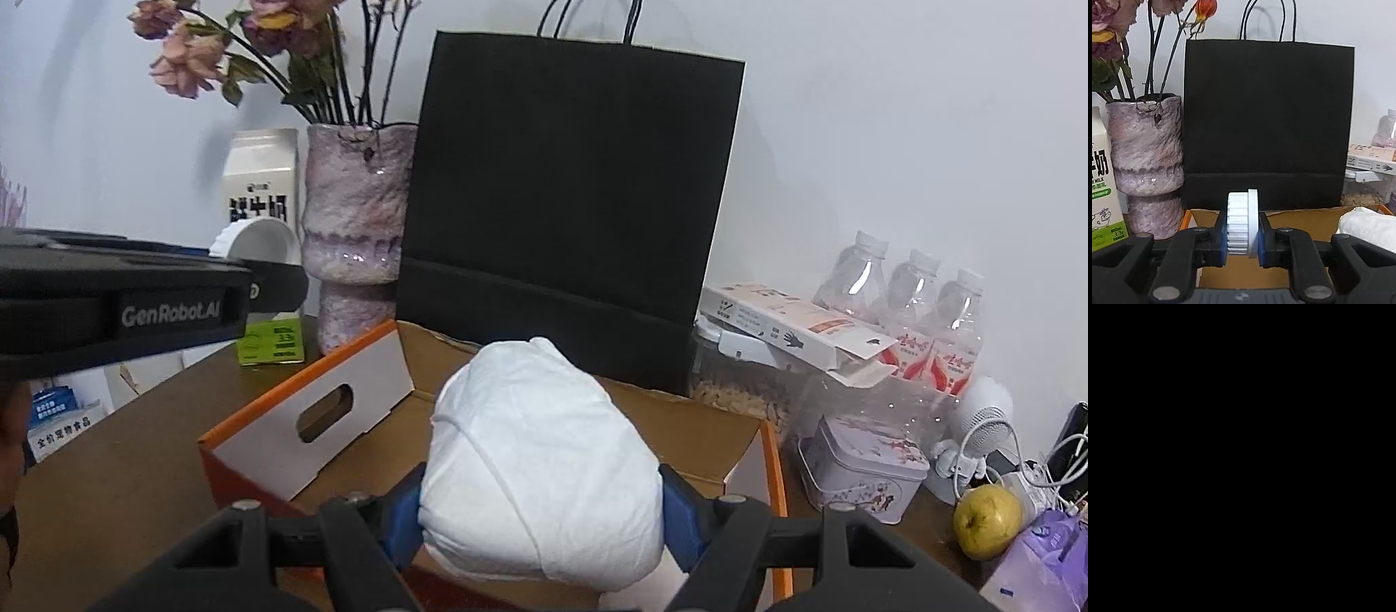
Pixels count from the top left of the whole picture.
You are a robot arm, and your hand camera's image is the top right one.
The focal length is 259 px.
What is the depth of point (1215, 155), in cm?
37.7
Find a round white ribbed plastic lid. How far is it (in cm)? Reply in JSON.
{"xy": [1243, 224], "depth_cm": 12.3}
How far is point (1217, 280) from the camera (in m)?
0.327
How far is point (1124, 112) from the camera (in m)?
0.334
